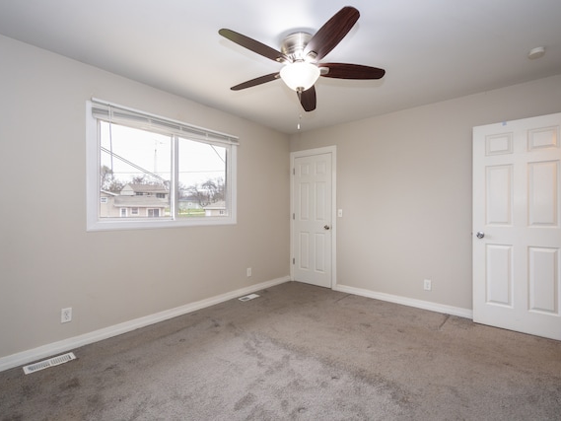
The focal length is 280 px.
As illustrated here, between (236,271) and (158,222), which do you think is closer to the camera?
(158,222)

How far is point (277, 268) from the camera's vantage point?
443 cm

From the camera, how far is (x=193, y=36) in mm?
2083

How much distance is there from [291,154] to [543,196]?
10.5ft

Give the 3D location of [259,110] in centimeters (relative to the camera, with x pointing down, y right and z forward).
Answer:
(-127, -26, 356)

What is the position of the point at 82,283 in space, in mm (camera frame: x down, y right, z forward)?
(638, -1729, 2469)

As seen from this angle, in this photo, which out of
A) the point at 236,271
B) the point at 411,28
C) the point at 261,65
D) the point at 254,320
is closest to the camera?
the point at 411,28

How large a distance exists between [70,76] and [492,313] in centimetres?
453

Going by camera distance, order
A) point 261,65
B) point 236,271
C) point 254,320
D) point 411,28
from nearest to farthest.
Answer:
1. point 411,28
2. point 261,65
3. point 254,320
4. point 236,271

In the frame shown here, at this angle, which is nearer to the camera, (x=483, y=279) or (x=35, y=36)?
(x=35, y=36)

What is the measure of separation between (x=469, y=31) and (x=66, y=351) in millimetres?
3997

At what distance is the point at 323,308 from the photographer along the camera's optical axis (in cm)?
336

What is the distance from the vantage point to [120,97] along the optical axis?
8.90ft

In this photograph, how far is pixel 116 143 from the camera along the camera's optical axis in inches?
108

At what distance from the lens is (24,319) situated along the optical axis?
86.5 inches

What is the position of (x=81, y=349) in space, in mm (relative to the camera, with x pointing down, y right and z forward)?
(1174, -1678, 2386)

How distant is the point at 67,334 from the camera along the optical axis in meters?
2.39

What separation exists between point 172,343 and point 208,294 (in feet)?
3.20

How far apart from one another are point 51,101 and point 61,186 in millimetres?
705

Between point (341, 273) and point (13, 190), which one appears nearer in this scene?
point (13, 190)

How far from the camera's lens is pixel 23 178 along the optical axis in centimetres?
220

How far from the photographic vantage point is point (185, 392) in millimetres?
1840

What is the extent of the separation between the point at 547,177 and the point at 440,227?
3.45ft
